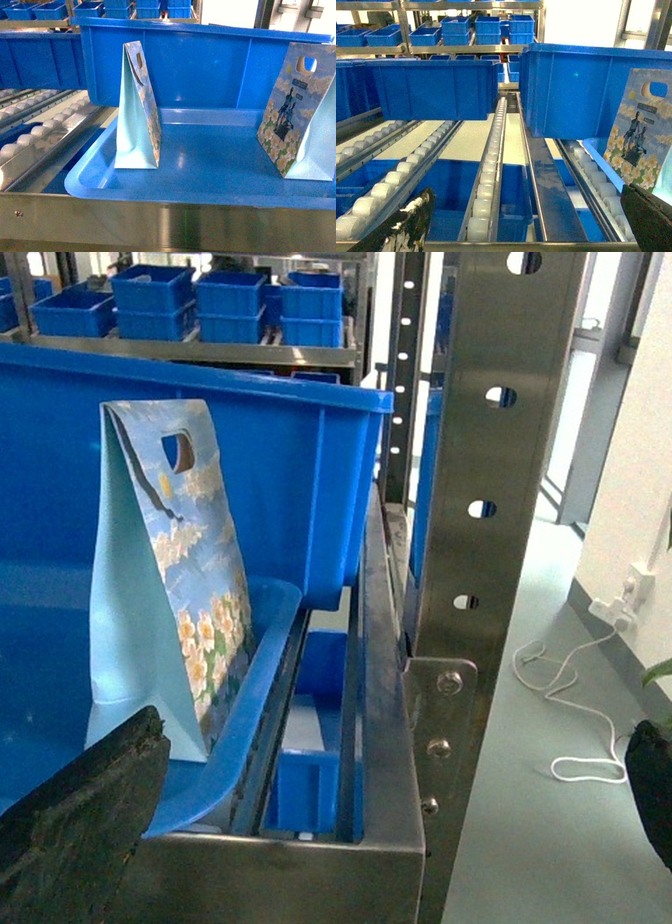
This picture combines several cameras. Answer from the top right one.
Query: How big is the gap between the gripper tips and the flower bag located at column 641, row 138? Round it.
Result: 10 inches.
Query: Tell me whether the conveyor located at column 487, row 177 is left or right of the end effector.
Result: Left.
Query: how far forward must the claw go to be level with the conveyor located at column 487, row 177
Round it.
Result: 8 inches.
